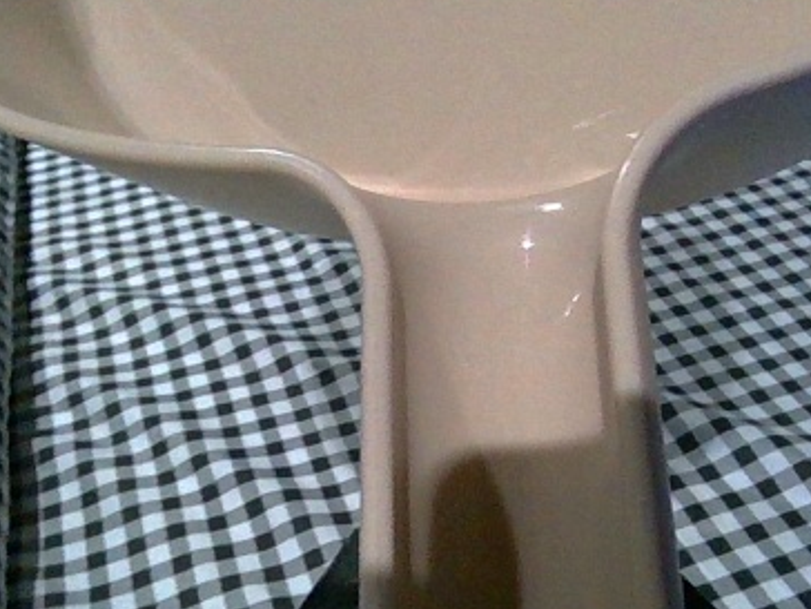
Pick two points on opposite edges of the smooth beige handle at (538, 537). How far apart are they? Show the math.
Real span ≈ 2.7 cm
Edge pixels: (366, 537), (669, 537)
Apparent span = 669 − 366 = 303 px
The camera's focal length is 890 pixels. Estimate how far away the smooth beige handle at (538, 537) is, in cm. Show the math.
Distance from the camera = focal length × real span / apparent span = 890 × 2.7 / 303 = 7.9 cm
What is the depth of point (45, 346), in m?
0.574
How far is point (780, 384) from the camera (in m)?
0.506
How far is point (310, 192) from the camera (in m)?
0.098
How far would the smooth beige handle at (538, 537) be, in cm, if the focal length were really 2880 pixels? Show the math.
Distance from the camera = focal length × real span / apparent span = 2880 × 2.7 / 303 = 25.7 cm
